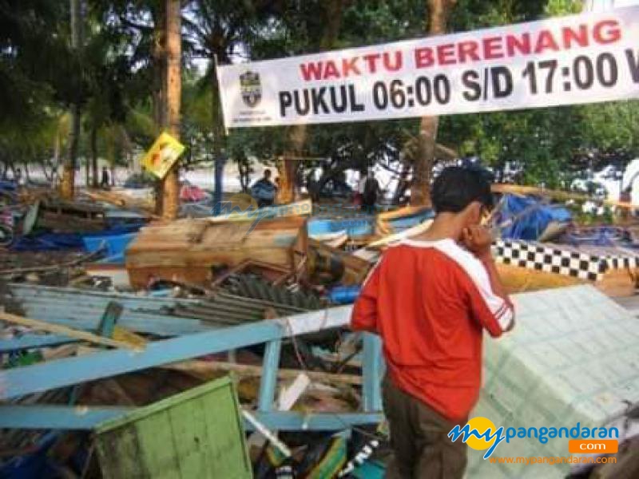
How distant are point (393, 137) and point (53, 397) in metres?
19.9

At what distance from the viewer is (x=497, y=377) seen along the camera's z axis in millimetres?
3516

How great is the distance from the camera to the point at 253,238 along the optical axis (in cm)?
728

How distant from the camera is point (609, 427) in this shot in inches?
130

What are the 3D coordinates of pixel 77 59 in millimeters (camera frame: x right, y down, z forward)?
(-5484, -4075, 16359)

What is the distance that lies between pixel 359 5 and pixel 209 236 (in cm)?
1223

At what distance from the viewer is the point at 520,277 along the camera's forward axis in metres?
7.81

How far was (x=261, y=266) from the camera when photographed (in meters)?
7.03

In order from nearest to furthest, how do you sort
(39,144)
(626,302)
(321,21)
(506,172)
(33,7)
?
(626,302), (33,7), (321,21), (506,172), (39,144)

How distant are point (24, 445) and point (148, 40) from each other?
52.3 feet

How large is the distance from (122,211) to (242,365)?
1332cm

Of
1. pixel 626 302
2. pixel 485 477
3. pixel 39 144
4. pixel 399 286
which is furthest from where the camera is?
pixel 39 144

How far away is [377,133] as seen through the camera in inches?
895

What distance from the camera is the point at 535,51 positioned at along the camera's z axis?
6.66m

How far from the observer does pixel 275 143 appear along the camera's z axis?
24.2 metres

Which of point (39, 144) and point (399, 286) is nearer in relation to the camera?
point (399, 286)

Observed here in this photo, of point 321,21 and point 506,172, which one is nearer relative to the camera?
point 321,21

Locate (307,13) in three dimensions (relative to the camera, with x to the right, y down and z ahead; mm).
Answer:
(-289, -5284, 16875)

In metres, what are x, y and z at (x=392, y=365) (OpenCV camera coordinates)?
(0.27, 0.46, 2.66)

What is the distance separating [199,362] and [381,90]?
441cm

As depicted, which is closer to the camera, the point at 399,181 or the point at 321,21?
the point at 321,21

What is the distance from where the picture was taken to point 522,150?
20047mm

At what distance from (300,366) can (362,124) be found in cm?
1841
